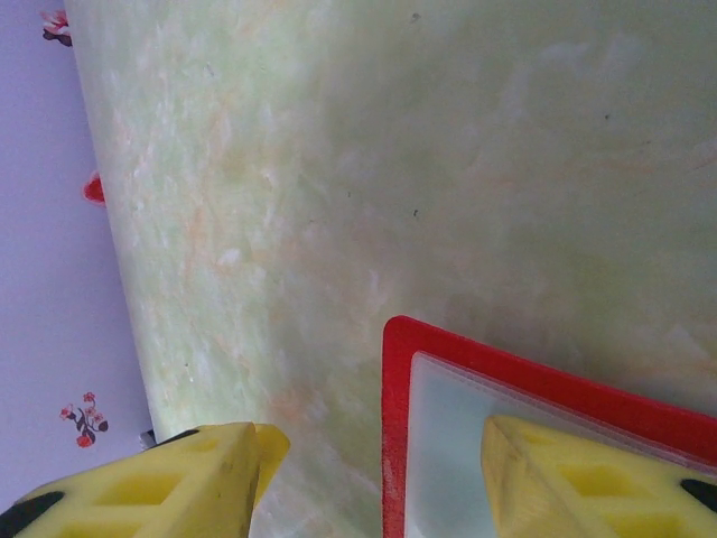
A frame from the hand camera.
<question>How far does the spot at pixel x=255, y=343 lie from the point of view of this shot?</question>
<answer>0.218 meters</answer>
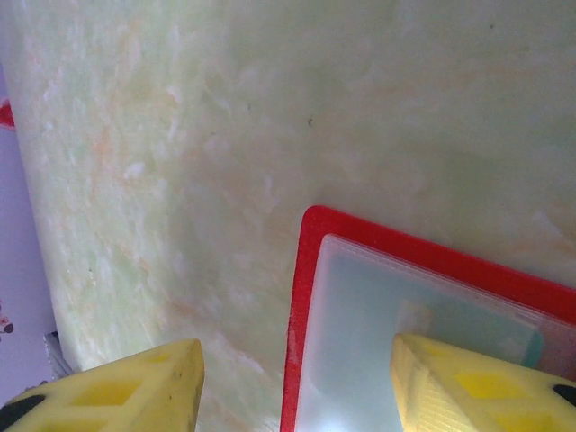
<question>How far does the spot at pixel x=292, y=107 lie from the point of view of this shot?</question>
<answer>0.111 meters</answer>
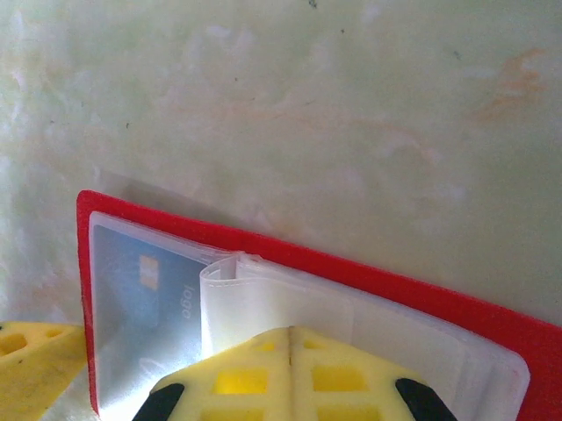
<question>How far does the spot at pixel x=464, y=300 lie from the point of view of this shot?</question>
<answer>0.077 meters</answer>
